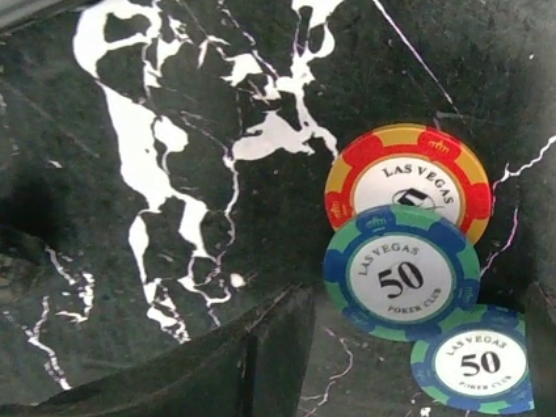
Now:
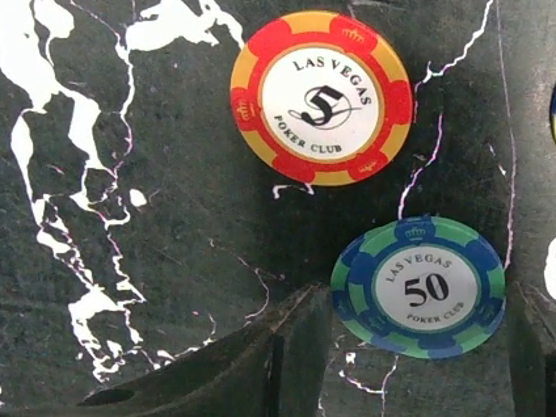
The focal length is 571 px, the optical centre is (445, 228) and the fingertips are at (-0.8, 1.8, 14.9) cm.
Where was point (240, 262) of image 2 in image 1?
[327, 333]
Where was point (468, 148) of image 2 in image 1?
[541, 235]
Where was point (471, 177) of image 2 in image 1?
[543, 260]
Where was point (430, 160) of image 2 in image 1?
[505, 246]
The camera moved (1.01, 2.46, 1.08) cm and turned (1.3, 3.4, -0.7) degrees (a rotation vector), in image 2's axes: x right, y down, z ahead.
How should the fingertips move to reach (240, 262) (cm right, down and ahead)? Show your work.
Match in image 1: (327, 333)
Lens distortion: small
Corrected for the turn = (327, 333) rotated by (-1.3, -3.4, 0.7) degrees = (289, 346)
Parallax in y = 346 − 262 = 84 px
Pixels from centre = 346 − 228 = 118 px
Depth = (focal length × move down − pixels from centre × move ahead) / parallax = (571 × 2.46 − 118 × 1.08) / 84 = (1404.66 − 127.44) / 84 = 1277.22 / 84 = 15.2 cm
Right of the camera = (x − centre x) × depth / focal length = (240 − 445) × 15.2 / 571 = -5.5 cm
Down from the camera = (y − centre y) × depth / focal length = (262 − 228) × 15.2 / 571 = 0.9 cm
Offset = (right, down, depth) − fingertips = (-5.5, 0.9, 15.2) − (-0.8, 1.8, 14.9) = (-4.7, -0.9, 0.3) cm
Between the fingers? maybe
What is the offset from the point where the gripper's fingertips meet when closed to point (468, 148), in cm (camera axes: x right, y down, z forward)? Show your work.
Match in image 1: (541, 235)
Lens distortion: small
Corrected for the turn = (541, 235) rotated by (-1.3, -3.4, 0.7) degrees = (506, 249)
Parallax in y = 249 − 148 = 101 px
Pixels from centre = 249 − 228 = 21 px
Depth = (focal length × move down − pixels from centre × move ahead) / parallax = (571 × 2.46 − 21 × 1.08) / 101 = (1404.66 − 22.68) / 101 = 1381.98 / 101 = 13.7 cm
Right of the camera = (x − centre x) × depth / focal length = (468 − 445) × 13.7 / 571 = 0.6 cm
Down from the camera = (y − centre y) × depth / focal length = (148 − 228) × 13.7 / 571 = -1.9 cm
Offset = (right, down, depth) − fingertips = (0.6, -1.9, 13.7) − (-0.8, 1.8, 14.9) = (1.4, -3.7, -1.2) cm
Between the fingers? no
